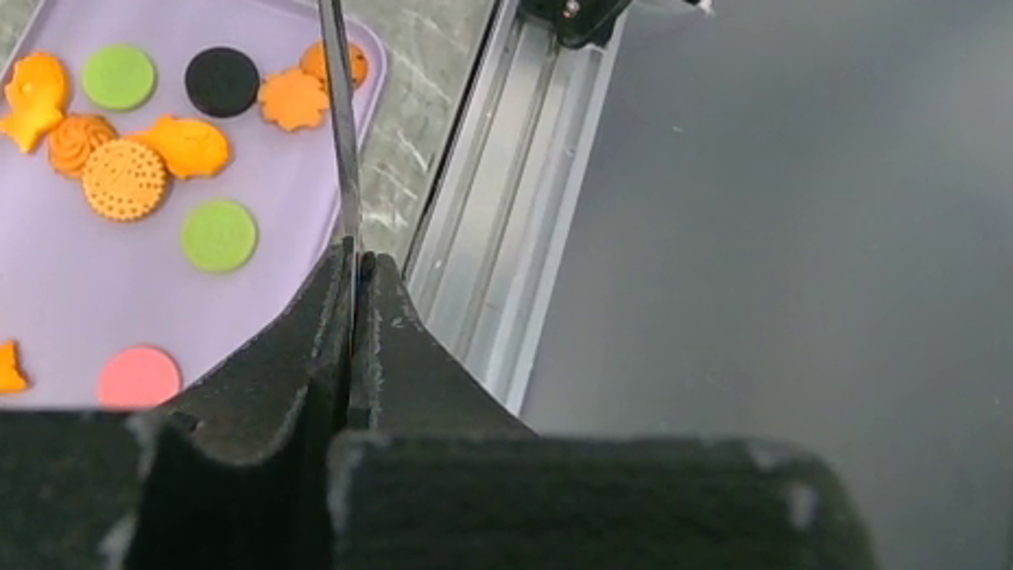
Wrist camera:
Query: Assuming the camera doesn't move, which way should the pink disc be pushed sideways so it sits in the horizontal centre of the image?
(1) left (2) right
Result: (2) right
Query: In the camera's frame, what displacement brings the orange cookie located at (123, 177) to where the purple tray located at (68, 282) is? Give left/right, up/down and forward/back.
(1) 3 cm left; 6 cm down; 1 cm back (2) 3 cm right; 6 cm down; 1 cm back (3) 3 cm right; 6 cm up; 1 cm back (4) 3 cm left; 6 cm up; 1 cm back
Result: (1) 3 cm left; 6 cm down; 1 cm back
Query: Would the orange cookie be narrow enough to fit between fingers spread 2.9 cm apart?
(1) No (2) Yes
Result: (1) No
Query: Up or down: where is the pink disc in the image relative to the purple tray located at (68, 282)?
(1) up (2) down
Result: (2) down
